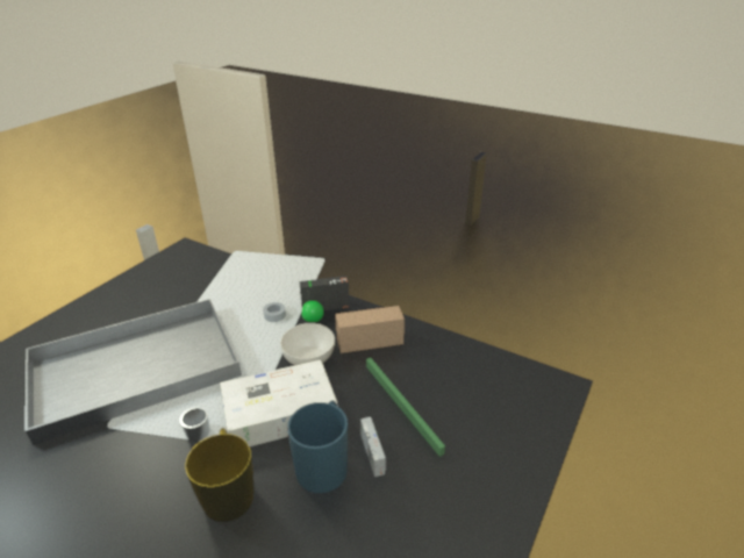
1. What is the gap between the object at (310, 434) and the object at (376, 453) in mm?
37 mm
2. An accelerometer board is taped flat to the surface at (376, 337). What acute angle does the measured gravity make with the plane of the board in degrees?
0 deg
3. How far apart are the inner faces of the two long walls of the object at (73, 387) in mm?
231 mm
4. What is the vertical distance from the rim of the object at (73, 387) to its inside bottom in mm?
35 mm
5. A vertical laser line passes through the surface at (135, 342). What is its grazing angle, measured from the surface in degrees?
90 deg
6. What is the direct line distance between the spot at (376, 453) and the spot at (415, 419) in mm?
120 mm
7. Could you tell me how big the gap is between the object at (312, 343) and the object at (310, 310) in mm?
46 mm
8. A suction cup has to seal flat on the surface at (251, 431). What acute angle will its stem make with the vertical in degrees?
89 deg
